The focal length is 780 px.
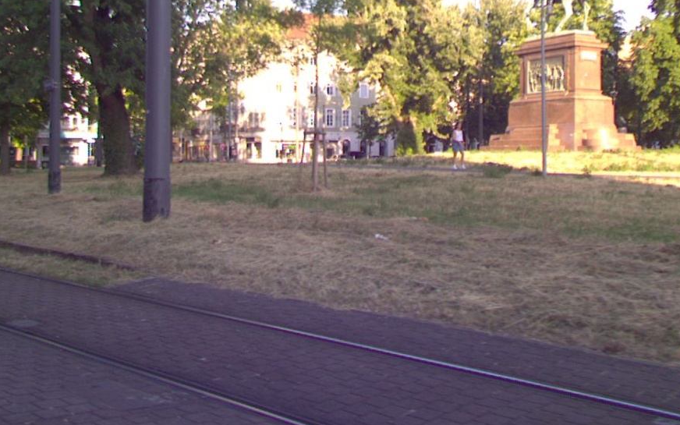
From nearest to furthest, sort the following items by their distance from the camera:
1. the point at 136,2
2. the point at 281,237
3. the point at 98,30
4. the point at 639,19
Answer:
1. the point at 281,237
2. the point at 98,30
3. the point at 136,2
4. the point at 639,19

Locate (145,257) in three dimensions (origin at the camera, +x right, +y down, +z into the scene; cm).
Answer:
(-245, 54, 1010)

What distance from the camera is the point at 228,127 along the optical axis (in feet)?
145

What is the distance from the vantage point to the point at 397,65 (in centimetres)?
6755

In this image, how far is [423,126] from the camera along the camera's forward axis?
245 feet

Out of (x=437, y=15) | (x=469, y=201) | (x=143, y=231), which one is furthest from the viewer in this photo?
(x=437, y=15)

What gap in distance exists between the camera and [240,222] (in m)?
12.4

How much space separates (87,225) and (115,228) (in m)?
0.56

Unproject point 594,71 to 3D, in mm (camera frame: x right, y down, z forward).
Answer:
(12579, -6761, 37404)

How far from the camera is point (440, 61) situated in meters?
68.7

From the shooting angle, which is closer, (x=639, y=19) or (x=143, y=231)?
(x=143, y=231)

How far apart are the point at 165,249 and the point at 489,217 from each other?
17.0 feet

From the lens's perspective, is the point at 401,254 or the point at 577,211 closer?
the point at 401,254

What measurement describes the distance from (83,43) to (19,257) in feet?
61.8

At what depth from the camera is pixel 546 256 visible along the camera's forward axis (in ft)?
27.0

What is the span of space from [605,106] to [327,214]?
1106 inches

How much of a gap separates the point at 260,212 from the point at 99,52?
14.0m

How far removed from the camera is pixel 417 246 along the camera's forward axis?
9.59 metres

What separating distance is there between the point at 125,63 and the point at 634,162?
19.4 metres

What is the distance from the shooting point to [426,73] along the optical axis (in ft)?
227

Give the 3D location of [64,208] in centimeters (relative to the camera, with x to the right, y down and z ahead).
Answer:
(-539, -11, 1560)

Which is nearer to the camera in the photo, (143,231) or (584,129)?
(143,231)

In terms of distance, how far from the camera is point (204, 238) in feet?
34.9
